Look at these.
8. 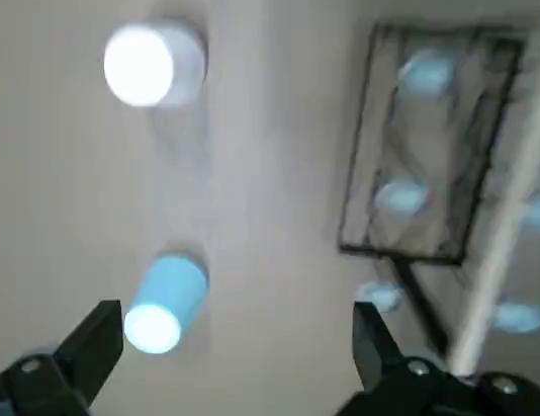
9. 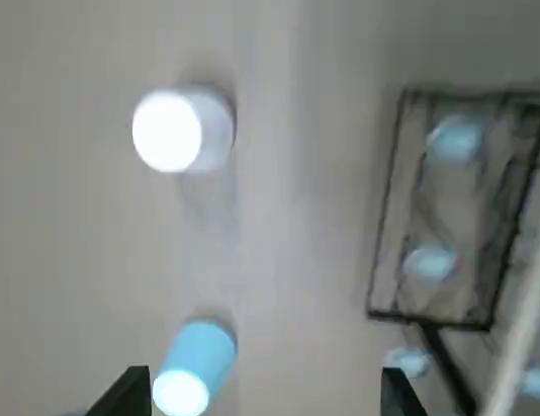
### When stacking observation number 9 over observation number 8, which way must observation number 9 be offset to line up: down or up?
up

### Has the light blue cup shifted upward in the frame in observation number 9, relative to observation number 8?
no

